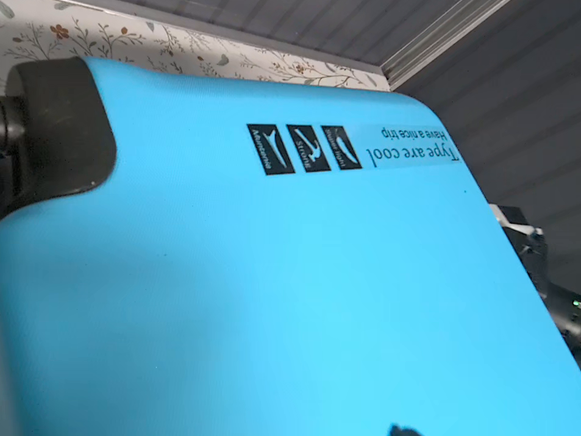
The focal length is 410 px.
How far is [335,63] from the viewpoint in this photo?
28.99 inches

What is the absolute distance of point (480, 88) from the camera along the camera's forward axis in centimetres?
80.0

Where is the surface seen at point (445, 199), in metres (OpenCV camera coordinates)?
(0.096, -0.011, 0.303)

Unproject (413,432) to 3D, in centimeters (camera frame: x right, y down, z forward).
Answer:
(2.5, 4.4, 10.0)

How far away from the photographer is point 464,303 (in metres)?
0.263

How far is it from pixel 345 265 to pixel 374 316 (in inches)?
0.98

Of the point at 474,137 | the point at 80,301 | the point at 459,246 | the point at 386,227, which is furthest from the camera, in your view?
the point at 474,137

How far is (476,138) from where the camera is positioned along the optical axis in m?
0.806

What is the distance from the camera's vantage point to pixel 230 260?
163 millimetres

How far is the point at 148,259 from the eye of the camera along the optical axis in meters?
0.139

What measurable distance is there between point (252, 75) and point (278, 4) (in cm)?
12.1

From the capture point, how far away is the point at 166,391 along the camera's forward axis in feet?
0.414

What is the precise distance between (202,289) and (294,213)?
0.213ft

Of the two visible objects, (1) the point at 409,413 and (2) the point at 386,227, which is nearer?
(1) the point at 409,413

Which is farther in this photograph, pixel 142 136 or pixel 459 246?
pixel 459 246

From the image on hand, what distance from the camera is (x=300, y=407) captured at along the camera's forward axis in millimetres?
157

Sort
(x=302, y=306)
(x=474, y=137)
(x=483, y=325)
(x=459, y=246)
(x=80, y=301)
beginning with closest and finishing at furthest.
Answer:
(x=80, y=301)
(x=302, y=306)
(x=483, y=325)
(x=459, y=246)
(x=474, y=137)

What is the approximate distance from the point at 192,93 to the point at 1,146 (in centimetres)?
8.8

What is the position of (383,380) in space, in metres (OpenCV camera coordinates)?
(0.037, 0.065, 0.191)

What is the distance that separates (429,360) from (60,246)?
178mm

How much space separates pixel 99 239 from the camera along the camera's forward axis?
0.131 meters

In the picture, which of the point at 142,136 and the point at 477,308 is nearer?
the point at 142,136

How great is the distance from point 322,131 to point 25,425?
7.84 inches
